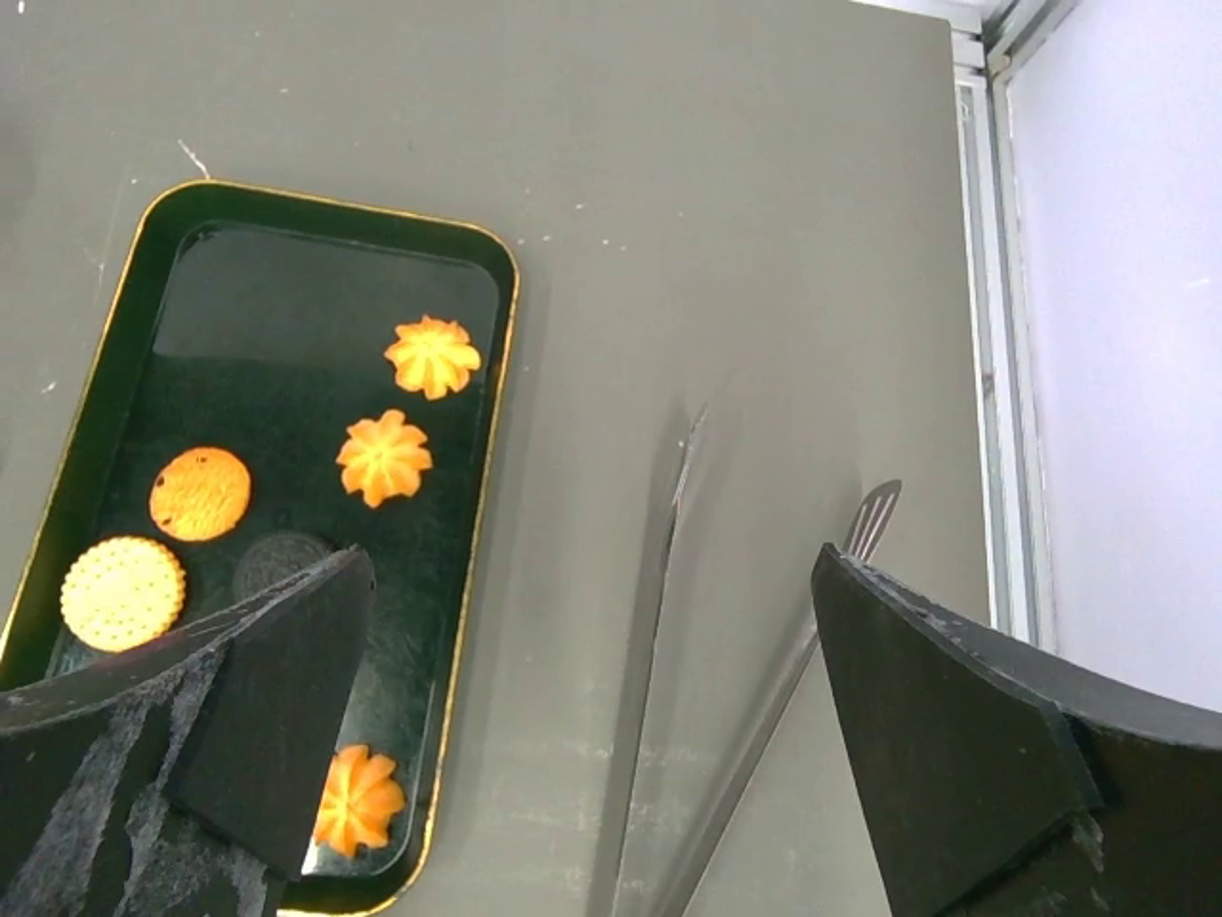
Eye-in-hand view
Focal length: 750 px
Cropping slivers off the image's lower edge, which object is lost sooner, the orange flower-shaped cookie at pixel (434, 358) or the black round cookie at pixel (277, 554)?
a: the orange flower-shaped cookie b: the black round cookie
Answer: b
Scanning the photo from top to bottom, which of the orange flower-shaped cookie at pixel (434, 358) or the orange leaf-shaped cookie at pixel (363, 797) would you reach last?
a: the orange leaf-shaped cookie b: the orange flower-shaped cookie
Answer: a
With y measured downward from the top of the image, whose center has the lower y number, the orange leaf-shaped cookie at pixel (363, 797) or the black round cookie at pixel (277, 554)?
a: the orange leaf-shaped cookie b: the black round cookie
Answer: b
